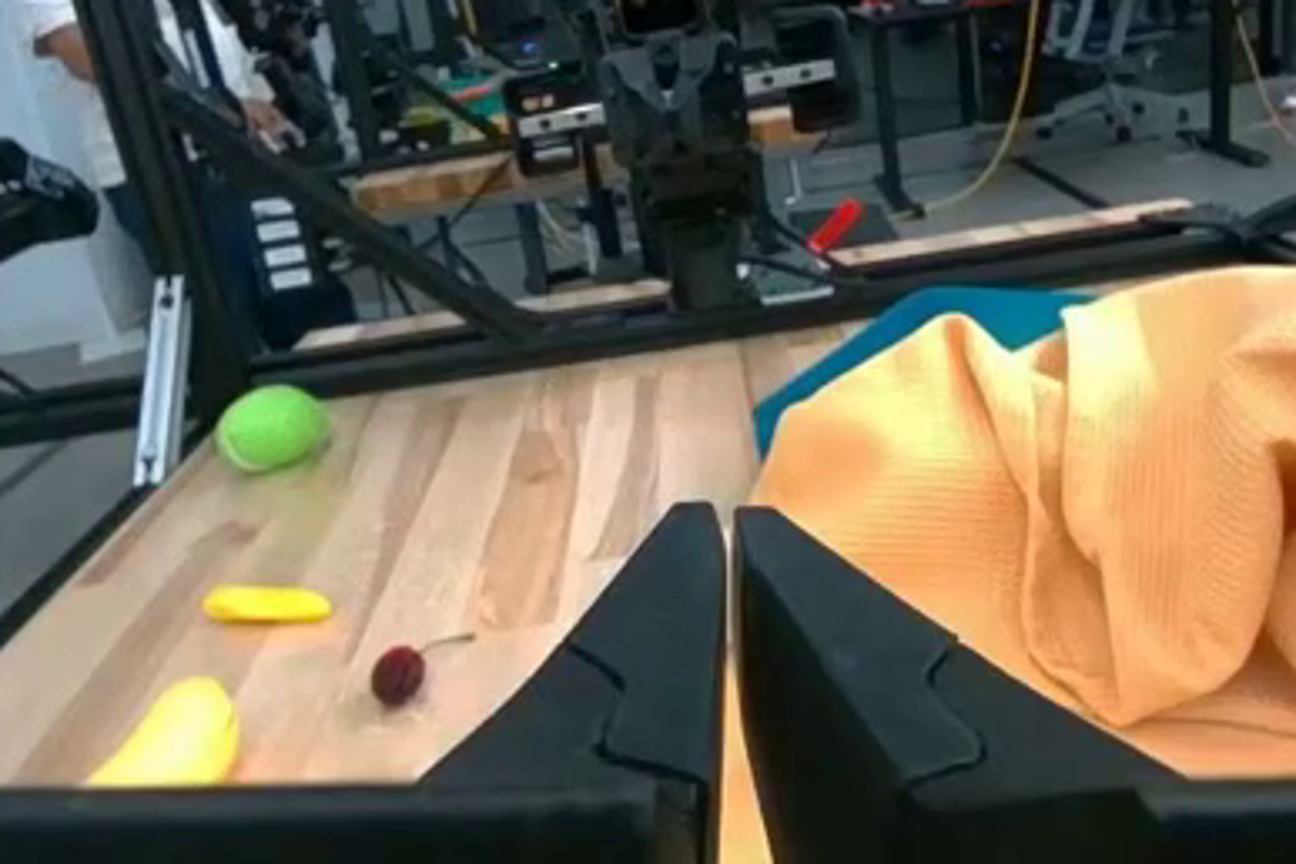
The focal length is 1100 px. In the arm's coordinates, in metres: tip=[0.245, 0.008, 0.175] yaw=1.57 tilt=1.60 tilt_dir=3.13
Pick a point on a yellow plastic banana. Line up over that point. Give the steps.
Yellow plastic banana: at (179, 748)
Going straight down, the gripper lands: below the image
Offset right in the image: about -0.206 m
Offset up in the image: about 0.221 m
Image right, in the arm's axes = (cos(yaw), sin(yaw)) = (cos(1.57), sin(1.57)) = (0.001, 1.000)
Image up, in the arm's axes = (-sin(yaw), cos(yaw)) = (-1.000, 0.001)
Move = offset right * image right + offset up * image up = -0.206 * (0.001, 1.000) + 0.221 * (-1.000, 0.001) = (-0.221, -0.206) m
New position = tip + move = (0.245, 0.008) + (-0.221, -0.206) = (0.024, -0.198) m
Distance to move = sqrt((-0.221)^2 + (-0.206)^2) = 0.302 m
Lined up before moving (within 0.02 m)? 0.302 >= 0.02, so no
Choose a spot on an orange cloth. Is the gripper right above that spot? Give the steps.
Orange cloth: at (1250, 514)
Going straight down, the gripper lands: below the image
Offset right in the image: about 0.146 m
Offset up in the image: about 0.184 m
Image right, in the arm's axes = (cos(yaw), sin(yaw)) = (cos(1.57), sin(1.57)) = (0.001, 1.000)
Image up, in the arm's axes = (-sin(yaw), cos(yaw)) = (-1.000, 0.001)
Move = offset right * image right + offset up * image up = 0.146 * (0.001, 1.000) + 0.184 * (-1.000, 0.001) = (-0.184, 0.146) m
New position = tip + move = (0.245, 0.008) + (-0.184, 0.146) = (0.061, 0.154) m
Distance to move = sqrt((-0.184)^2 + 0.146^2) = 0.235 m
Lined up (within 0.02 m)? 0.235 >= 0.02, so no
